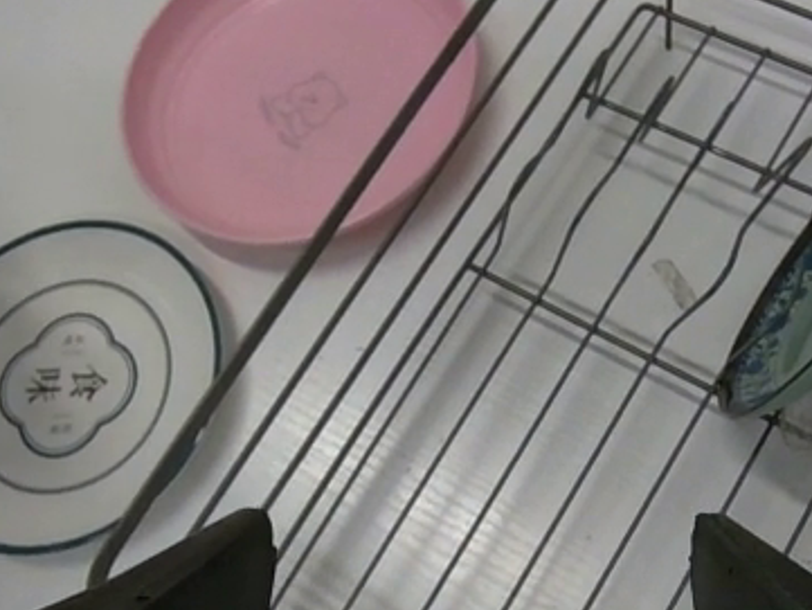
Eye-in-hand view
how much do we shift the wrist sideways to center the fingers on the pink plate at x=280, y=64
left 12.8 cm
how much distance between gripper fingers and the rack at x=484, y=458
26.9 cm
Distance the end effector must still advance to draw level with the pink plate?
39.1 cm
